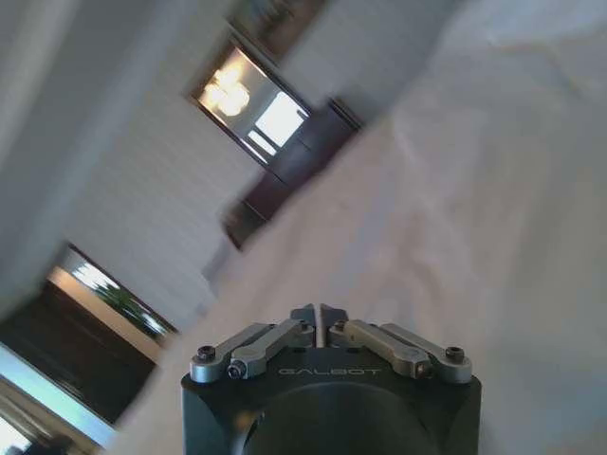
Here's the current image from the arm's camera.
<question>Give me the depth of point (59, 74). I need it in metres. Roughly is fine.</question>
<answer>2.7</answer>
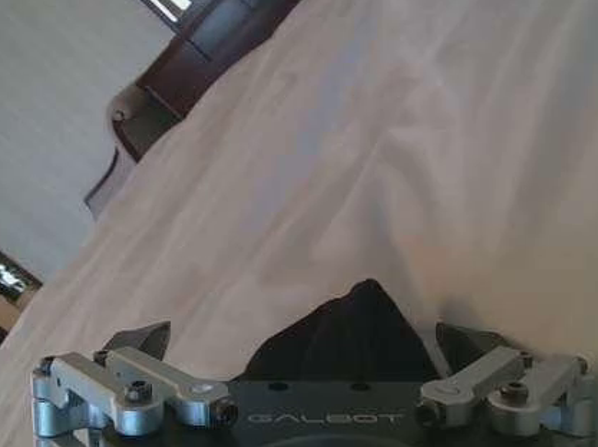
<question>Give me the depth of point (296, 27). I need it in metres. Roughly is fine.</question>
<answer>1.0</answer>
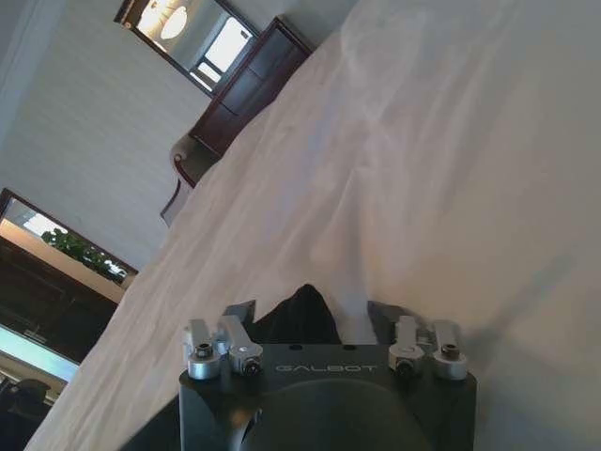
<question>Give me the depth of point (163, 190). I need it in metres. Roughly is fine.</question>
<answer>3.8</answer>
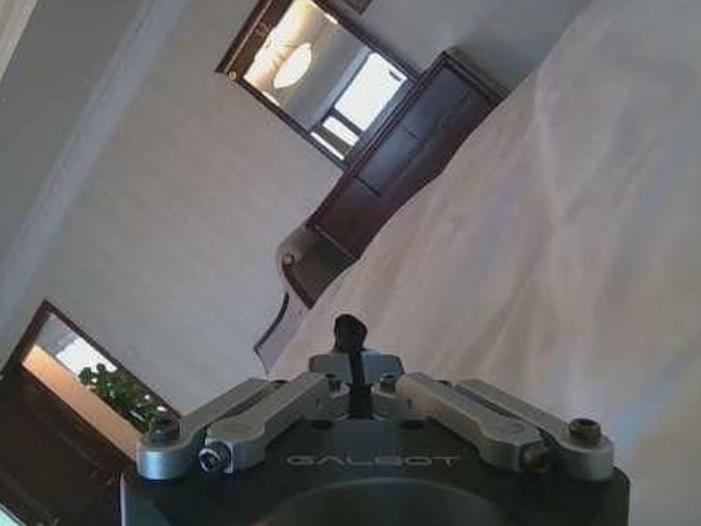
<question>Give me the depth of point (121, 124). I need it in metres. Roughly is fine.</question>
<answer>3.9</answer>
